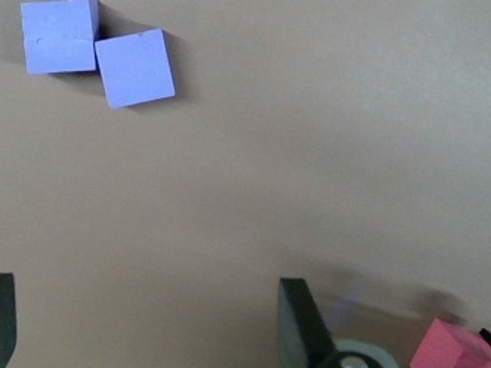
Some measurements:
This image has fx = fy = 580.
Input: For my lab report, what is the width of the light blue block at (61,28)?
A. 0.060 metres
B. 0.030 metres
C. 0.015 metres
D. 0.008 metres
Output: A
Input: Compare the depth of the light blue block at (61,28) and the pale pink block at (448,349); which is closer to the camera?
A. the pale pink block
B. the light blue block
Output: B
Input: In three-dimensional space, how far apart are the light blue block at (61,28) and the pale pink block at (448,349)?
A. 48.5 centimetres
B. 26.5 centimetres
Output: A
